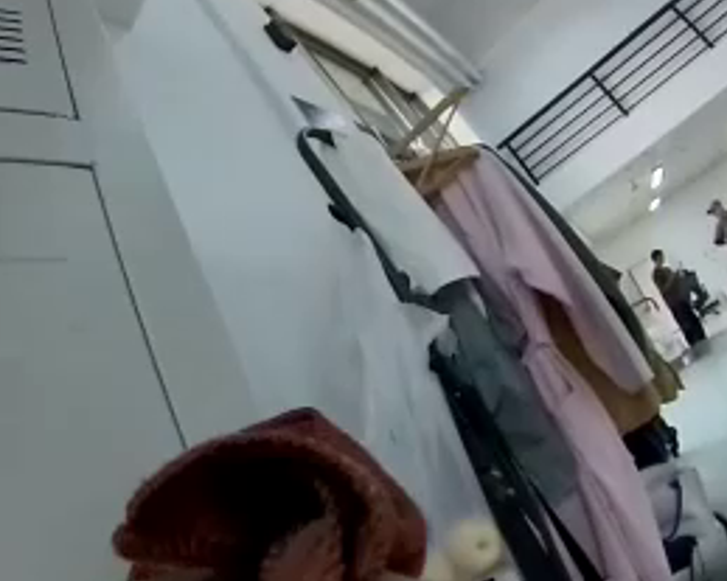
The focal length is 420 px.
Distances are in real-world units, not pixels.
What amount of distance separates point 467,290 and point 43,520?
78.3cm

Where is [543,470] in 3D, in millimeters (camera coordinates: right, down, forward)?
(330, 306, 714)

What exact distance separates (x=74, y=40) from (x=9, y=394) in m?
0.204

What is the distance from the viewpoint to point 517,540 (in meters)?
0.517

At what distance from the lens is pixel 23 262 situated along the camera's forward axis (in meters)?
0.100

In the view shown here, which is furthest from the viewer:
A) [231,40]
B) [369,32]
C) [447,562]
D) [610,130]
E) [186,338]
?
[610,130]

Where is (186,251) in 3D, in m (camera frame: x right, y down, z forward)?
(-0.065, -0.016, 0.150)

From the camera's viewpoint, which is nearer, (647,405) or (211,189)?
(647,405)

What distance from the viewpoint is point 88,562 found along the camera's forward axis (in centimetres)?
7.0

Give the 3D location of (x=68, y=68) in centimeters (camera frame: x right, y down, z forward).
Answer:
(-13.5, -11.4, 16.5)

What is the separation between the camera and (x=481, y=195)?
2.757ft

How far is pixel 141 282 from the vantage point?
0.127 metres

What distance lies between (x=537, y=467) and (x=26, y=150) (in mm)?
818

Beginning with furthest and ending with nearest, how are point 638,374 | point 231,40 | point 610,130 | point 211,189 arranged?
point 610,130, point 231,40, point 211,189, point 638,374

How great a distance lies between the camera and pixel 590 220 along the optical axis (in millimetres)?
5774

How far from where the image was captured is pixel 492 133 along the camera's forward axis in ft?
18.923

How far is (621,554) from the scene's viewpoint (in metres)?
0.662

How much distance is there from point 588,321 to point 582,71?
567.2cm

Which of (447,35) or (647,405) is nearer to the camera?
(647,405)

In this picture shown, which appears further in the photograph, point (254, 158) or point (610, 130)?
point (610, 130)

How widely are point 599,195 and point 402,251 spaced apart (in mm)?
5670

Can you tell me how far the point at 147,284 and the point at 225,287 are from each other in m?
0.668

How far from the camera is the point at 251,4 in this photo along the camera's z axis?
2167 millimetres
